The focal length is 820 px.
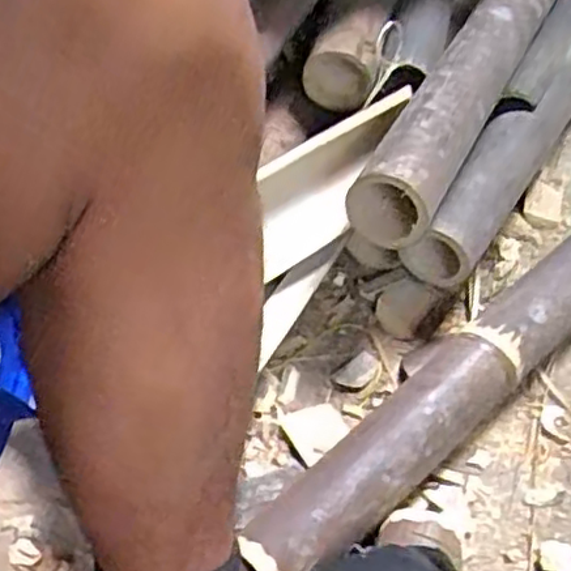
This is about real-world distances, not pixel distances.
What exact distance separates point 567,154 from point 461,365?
38.8cm

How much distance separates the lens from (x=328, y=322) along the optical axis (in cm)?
74.4

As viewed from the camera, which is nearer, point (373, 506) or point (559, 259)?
point (373, 506)

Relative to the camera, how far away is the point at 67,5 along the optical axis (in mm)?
279

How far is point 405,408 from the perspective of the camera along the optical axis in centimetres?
61.1

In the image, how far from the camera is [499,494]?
62.8 centimetres

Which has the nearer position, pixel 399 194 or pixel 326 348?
pixel 399 194

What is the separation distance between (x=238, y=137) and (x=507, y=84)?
55.1cm

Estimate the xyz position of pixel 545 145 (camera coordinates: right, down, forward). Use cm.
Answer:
(26.4, -14.1, 83.9)

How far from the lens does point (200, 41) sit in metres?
0.27

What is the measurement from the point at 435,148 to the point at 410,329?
7.52 inches

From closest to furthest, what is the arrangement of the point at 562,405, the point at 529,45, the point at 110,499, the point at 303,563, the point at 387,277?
the point at 110,499, the point at 303,563, the point at 562,405, the point at 387,277, the point at 529,45

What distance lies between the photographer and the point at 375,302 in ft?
2.47

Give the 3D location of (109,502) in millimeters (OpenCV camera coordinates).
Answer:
(-80, 99, 372)

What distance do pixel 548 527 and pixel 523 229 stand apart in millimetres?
308

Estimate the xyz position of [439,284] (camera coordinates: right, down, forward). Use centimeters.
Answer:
(13.7, -0.1, 73.1)

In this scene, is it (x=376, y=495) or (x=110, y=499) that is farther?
(x=376, y=495)

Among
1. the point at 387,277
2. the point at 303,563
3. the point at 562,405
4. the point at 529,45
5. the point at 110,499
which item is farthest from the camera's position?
the point at 529,45

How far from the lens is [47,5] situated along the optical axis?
28.5cm

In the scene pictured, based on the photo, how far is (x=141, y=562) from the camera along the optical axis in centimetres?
39.8

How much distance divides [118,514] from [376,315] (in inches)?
16.55

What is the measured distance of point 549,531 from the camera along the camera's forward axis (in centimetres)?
61.3

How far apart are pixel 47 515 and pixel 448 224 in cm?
38.8
